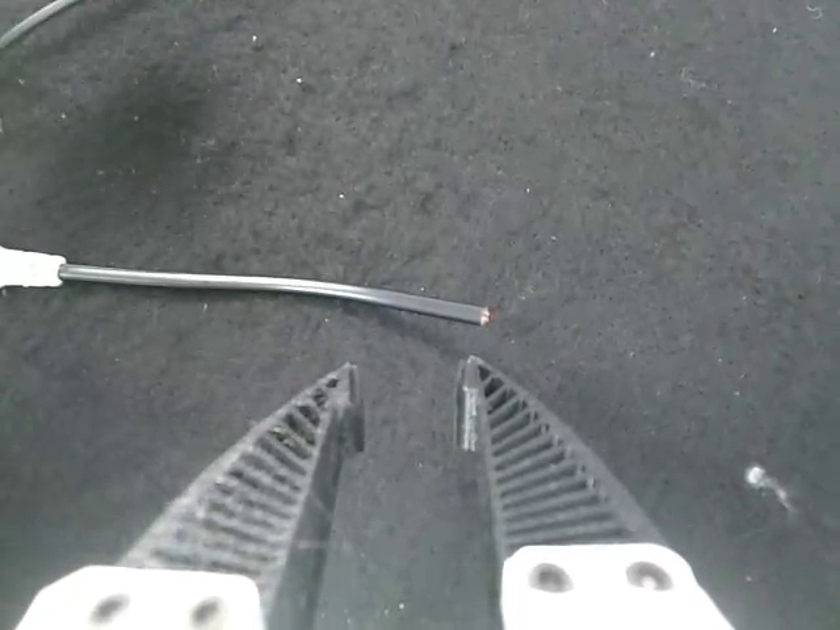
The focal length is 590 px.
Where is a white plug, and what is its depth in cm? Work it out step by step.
Position in the image: (21, 268)
Endpoints: (32, 252), (32, 286)
Span in the image = 286 - 252 = 34 px
True span ≈ 1.1 cm
Depth = focal length · true span / span in the image = 590 · 1.1 / 34 = 19.1 cm
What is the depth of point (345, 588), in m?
0.16
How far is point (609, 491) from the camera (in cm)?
9.4
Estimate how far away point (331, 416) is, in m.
0.11
